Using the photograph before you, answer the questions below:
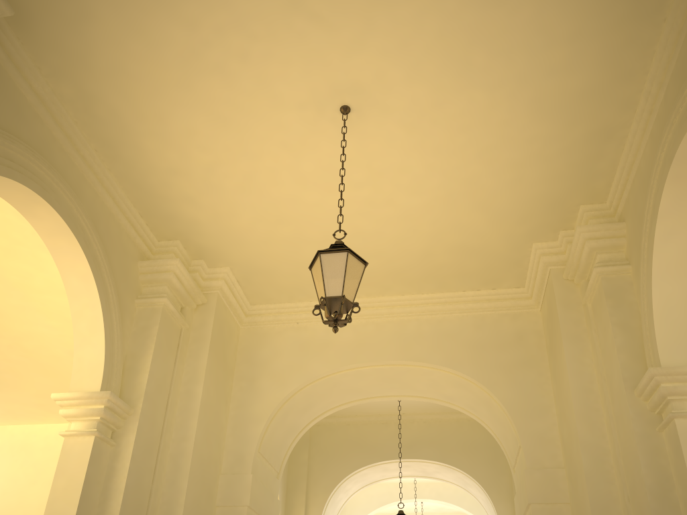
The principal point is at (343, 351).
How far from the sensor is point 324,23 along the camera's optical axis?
503 cm

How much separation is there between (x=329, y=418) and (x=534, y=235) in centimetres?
683

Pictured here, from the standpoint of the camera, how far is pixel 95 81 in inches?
221

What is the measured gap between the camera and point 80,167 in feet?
20.6

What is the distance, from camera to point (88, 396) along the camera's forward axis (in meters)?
6.22

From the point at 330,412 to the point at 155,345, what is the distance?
136 inches

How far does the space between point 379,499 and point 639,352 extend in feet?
40.2

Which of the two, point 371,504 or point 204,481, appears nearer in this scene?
point 204,481

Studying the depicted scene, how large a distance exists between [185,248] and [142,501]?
3307 millimetres

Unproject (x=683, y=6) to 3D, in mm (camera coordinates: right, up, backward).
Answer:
(2716, 2758, -4696)

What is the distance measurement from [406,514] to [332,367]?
13.6m

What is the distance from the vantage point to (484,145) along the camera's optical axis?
241 inches

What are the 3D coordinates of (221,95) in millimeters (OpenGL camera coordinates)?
(-1187, 2479, -5695)

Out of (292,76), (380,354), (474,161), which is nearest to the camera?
(292,76)

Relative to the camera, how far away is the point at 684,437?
5174 millimetres

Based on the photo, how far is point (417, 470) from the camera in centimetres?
1296

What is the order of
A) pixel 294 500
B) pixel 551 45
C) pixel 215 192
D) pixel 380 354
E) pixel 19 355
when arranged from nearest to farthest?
1. pixel 551 45
2. pixel 215 192
3. pixel 380 354
4. pixel 19 355
5. pixel 294 500

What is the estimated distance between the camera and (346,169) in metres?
6.49

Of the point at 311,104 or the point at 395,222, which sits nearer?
the point at 311,104

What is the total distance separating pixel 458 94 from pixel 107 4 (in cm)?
318

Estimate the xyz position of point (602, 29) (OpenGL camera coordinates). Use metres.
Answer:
(2.20, 2.74, -4.99)

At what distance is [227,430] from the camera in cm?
830

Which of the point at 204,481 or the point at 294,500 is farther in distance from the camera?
the point at 294,500
